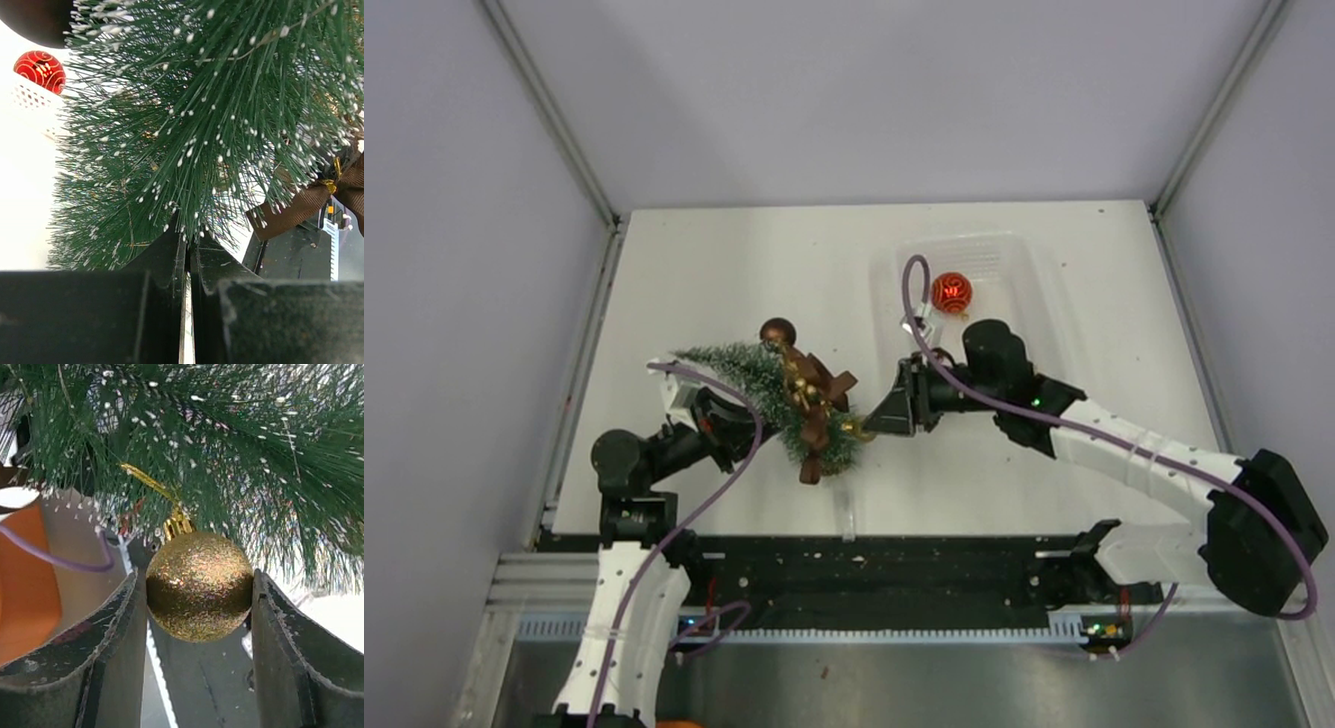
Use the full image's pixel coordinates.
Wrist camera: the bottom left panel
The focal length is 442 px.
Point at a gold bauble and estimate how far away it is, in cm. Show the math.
Position in the image: (199, 591)
Opposite edges: (200, 531), (200, 641)
Apparent size = 641 - 531 = 110 px
Real size ≈ 3.6 cm
Depth = focal length · real size / apparent size = 442 · 3.6 / 110 = 14.5 cm
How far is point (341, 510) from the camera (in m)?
0.183
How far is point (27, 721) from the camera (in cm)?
4.6
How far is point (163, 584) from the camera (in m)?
0.140
